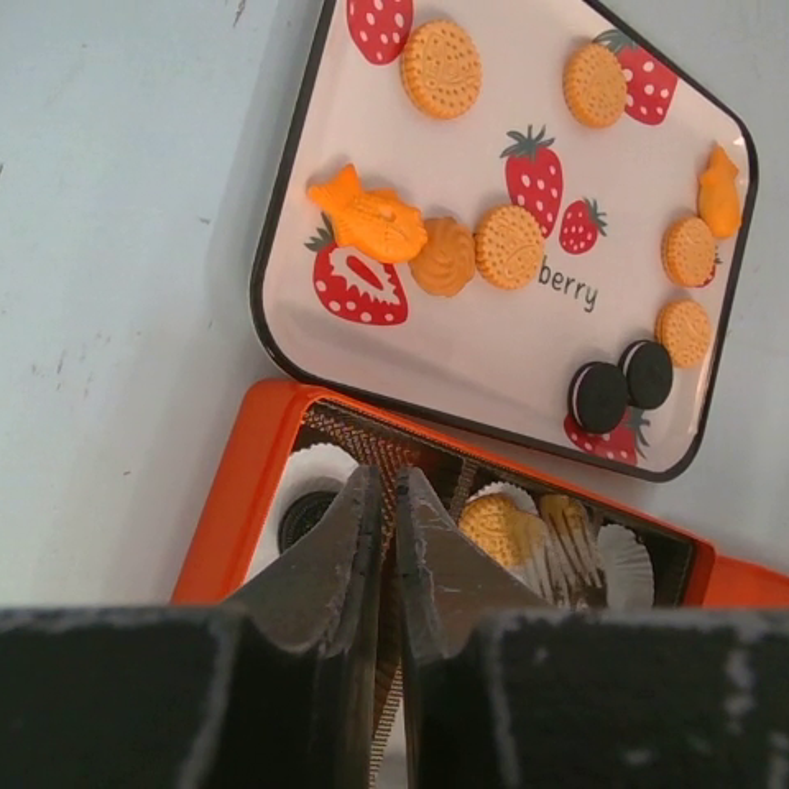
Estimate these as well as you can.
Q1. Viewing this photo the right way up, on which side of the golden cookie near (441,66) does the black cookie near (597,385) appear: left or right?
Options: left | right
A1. right

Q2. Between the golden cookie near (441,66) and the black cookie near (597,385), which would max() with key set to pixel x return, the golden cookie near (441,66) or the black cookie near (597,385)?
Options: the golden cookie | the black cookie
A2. the black cookie

